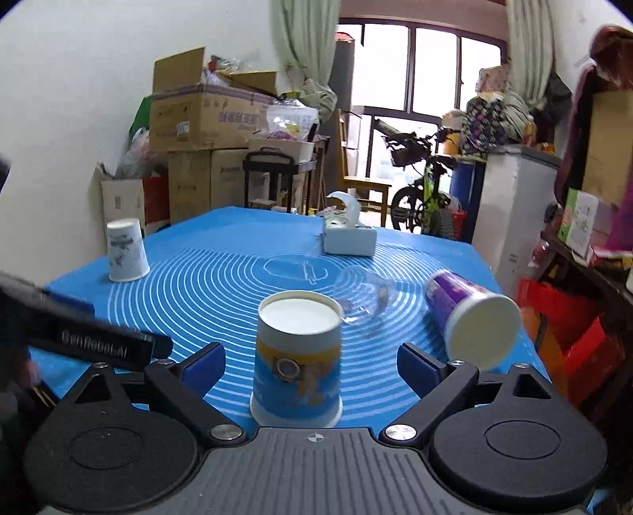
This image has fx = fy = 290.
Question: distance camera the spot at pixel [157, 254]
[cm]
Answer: 43.7 centimeters

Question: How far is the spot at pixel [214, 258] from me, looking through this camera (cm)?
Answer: 43.9 centimeters

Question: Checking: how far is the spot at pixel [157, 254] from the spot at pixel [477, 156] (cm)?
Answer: 194.1 centimeters

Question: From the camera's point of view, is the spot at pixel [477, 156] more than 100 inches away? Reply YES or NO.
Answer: NO

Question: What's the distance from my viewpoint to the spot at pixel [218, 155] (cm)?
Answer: 88.8 centimeters

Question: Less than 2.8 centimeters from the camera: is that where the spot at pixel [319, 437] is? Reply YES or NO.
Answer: NO

